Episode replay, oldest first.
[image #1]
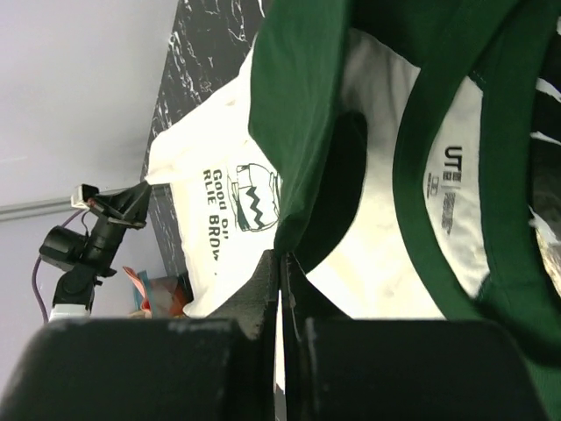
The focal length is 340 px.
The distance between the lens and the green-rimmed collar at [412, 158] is 8.2 inches.
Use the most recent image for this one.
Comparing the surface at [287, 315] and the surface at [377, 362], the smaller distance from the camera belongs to the surface at [377, 362].
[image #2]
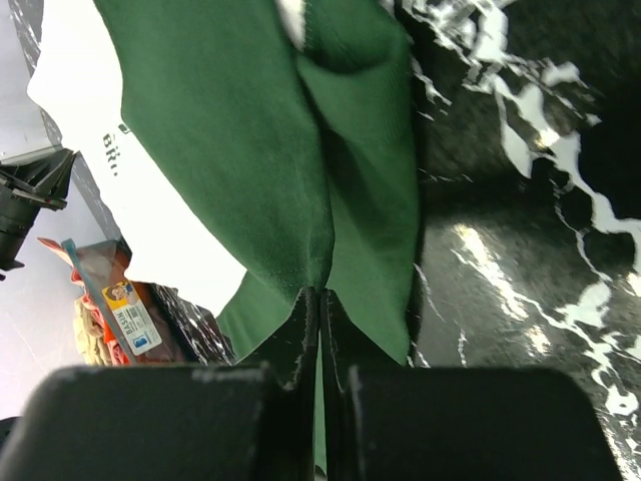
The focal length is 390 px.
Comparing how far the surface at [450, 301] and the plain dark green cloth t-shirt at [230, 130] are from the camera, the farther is the plain dark green cloth t-shirt at [230, 130].
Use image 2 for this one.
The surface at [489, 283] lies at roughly 5.7 inches from the camera.
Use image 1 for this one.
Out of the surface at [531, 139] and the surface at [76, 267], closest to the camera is the surface at [531, 139].
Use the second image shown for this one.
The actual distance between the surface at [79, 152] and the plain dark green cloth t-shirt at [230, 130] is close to 22.5 inches.
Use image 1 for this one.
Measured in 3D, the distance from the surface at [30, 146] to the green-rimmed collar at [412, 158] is 28.7 inches.
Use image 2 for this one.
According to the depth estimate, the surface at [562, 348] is 5.2 inches from the camera.
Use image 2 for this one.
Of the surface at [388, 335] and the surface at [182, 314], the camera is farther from the surface at [182, 314].
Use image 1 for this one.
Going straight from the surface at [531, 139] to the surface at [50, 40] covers 22.8 inches.
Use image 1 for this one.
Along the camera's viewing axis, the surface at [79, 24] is 18.3 inches out.
